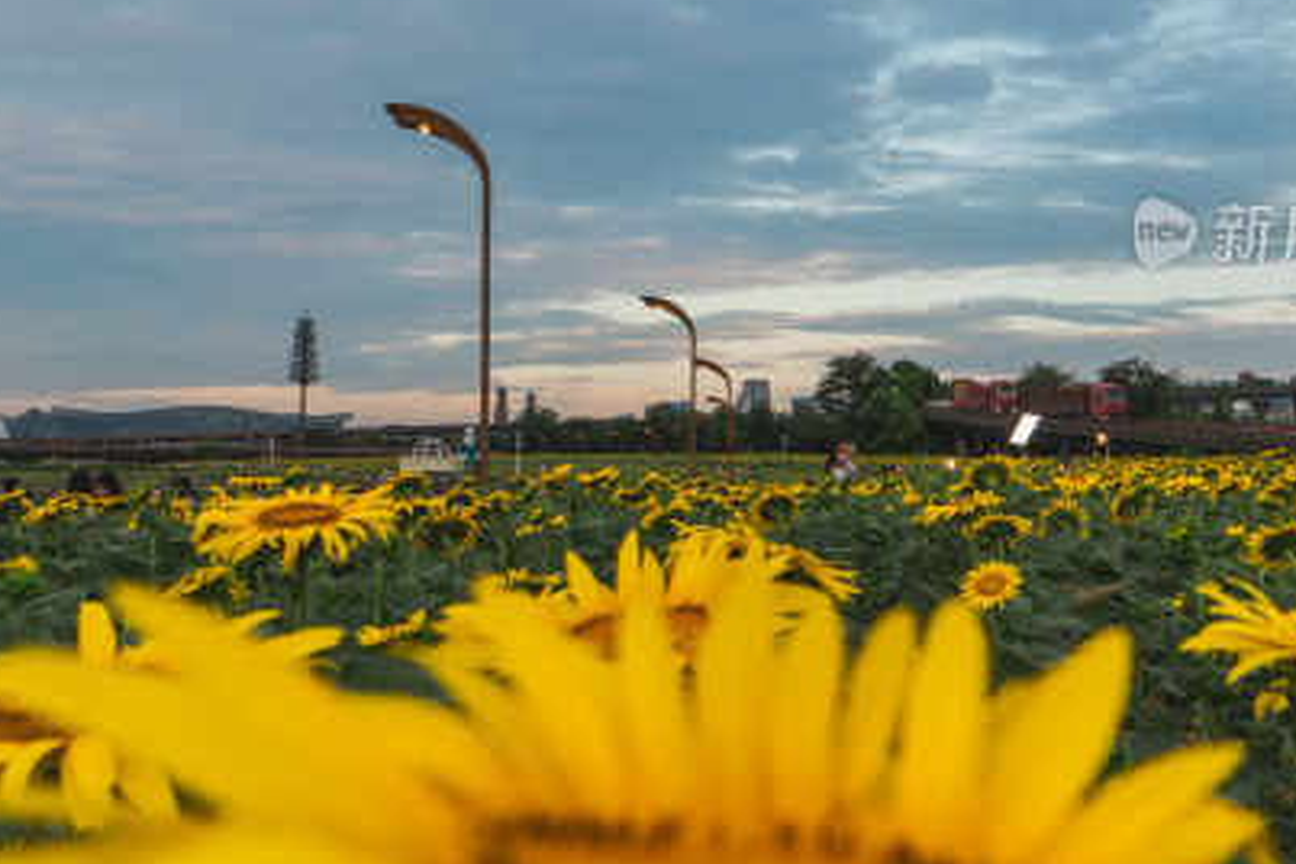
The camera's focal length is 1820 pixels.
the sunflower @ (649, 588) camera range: 0.69 m
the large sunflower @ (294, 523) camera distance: 1.50 m
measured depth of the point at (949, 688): 0.37 m
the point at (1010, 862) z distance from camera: 0.35 m
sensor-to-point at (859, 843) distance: 0.36 m
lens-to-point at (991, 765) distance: 0.37 m
